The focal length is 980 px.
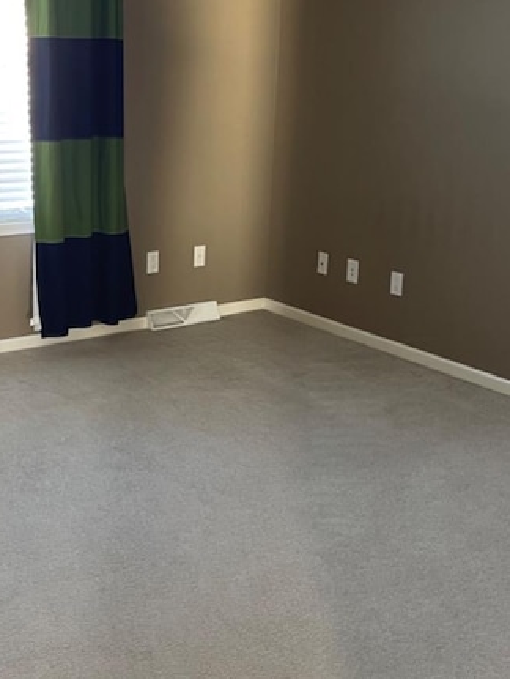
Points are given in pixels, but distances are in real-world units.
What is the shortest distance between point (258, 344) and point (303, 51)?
1592mm

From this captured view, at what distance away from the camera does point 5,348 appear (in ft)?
15.3

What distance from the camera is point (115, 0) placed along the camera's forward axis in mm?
4479

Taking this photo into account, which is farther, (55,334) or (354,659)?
(55,334)

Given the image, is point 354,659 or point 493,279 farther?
point 493,279

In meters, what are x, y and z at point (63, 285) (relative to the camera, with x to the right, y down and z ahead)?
(-0.92, -0.26, 4.66)

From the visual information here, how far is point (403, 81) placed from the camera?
4.67m

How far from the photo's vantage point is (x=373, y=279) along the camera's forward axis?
16.5 ft

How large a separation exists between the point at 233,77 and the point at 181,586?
3.16 meters

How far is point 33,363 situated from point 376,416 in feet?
5.28

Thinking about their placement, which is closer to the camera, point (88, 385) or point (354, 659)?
point (354, 659)

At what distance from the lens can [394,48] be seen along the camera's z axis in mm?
4684

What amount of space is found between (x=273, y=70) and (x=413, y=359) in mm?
1782

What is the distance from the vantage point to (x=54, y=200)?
4506 millimetres

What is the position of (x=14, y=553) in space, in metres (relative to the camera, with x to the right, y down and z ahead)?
(-0.71, 0.63, 2.90)

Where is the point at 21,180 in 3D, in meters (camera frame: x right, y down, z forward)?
(-1.12, -0.76, 4.55)

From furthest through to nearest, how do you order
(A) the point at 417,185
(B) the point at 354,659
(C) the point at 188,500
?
(A) the point at 417,185 → (C) the point at 188,500 → (B) the point at 354,659

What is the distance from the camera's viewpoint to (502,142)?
4.30 m

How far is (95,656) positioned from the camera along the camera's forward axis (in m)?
2.46

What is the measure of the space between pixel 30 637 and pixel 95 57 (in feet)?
9.50

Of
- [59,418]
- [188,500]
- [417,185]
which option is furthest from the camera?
[417,185]

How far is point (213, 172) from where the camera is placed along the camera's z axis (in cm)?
524

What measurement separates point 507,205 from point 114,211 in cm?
184
